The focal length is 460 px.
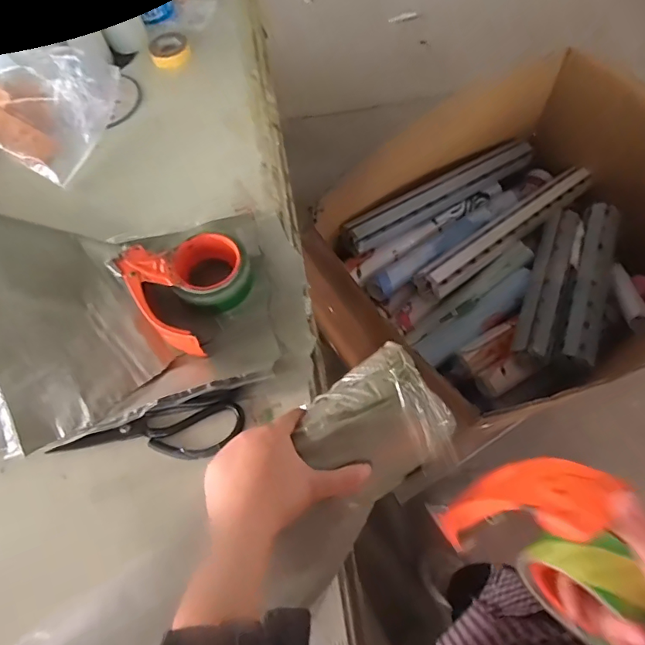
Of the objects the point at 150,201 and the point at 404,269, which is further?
the point at 404,269

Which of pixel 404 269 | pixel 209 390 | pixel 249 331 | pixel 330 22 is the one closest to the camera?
pixel 209 390

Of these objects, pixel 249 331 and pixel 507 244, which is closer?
pixel 249 331

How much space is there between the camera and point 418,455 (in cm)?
41.6

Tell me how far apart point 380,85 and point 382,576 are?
2134mm

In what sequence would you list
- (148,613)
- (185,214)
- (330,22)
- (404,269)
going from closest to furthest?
(148,613), (185,214), (404,269), (330,22)

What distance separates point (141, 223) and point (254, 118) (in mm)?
242

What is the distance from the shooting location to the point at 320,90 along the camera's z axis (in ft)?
8.004

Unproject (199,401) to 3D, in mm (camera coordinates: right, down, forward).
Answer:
(-136, 88, 514)

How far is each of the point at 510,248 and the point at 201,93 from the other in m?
0.791

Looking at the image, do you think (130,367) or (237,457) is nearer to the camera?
(237,457)

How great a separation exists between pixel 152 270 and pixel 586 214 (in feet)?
3.458

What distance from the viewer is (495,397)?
0.985 meters

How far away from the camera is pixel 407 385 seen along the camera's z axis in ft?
1.392

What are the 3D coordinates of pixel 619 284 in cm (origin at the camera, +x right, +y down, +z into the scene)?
(66.5, -8.4, 103.9)

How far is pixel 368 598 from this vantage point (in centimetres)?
114.7

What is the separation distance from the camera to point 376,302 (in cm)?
111.3

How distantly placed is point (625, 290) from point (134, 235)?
1010mm

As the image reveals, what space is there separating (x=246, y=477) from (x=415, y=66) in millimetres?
2326

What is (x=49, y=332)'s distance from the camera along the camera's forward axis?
1.827ft

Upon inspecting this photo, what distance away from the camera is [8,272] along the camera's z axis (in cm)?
57.3

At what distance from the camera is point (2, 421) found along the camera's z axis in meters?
0.504

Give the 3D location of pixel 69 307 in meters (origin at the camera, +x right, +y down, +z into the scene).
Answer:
(-0.313, -0.019, 0.576)
